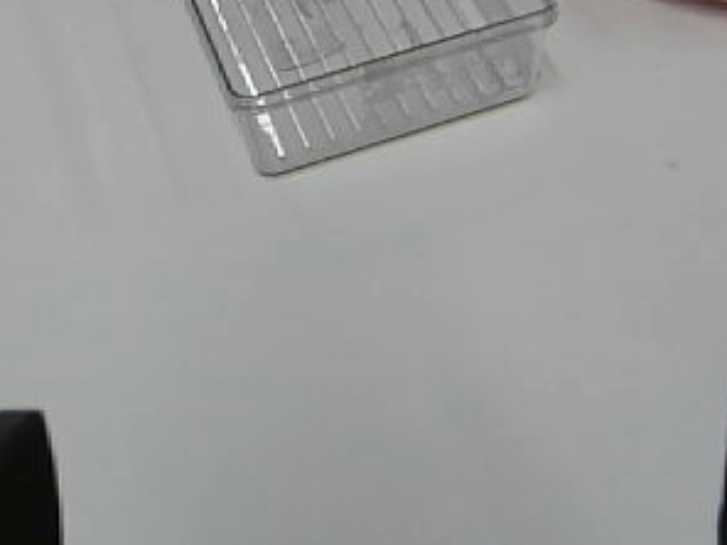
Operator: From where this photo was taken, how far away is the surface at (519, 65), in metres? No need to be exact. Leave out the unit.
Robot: 0.48
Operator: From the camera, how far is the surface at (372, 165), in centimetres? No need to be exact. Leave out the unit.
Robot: 48
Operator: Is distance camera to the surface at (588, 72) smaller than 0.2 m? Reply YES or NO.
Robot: NO
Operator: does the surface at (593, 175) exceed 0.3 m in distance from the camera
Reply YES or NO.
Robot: YES
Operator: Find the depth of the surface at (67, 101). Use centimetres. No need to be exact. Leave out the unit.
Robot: 51
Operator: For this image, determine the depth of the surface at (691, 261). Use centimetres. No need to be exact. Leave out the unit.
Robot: 44
